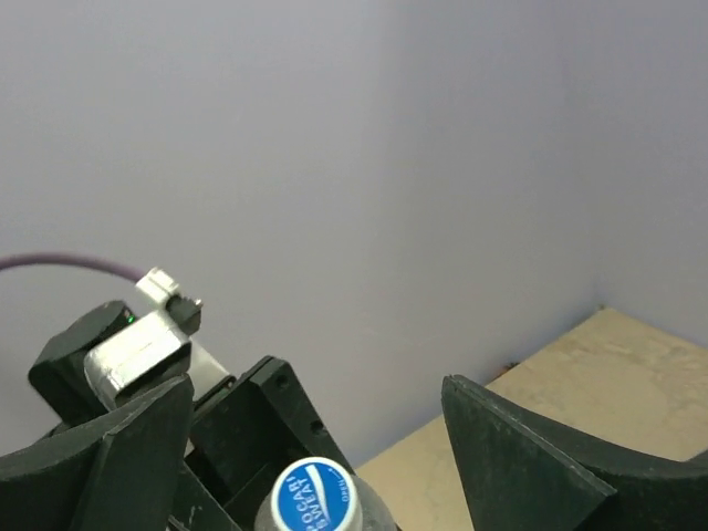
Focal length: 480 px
Subtracting the depth of point column 170, row 210 from that of point column 349, row 230 gives 10 centimeters.
Between point column 222, row 403 and point column 342, row 170, the object deeper in the scene is point column 342, row 170.
From the viewpoint of this photo, point column 693, row 392 is 70 centimeters away.
distance from point column 170, row 210 to point column 349, row 230 is roughly 25 centimeters
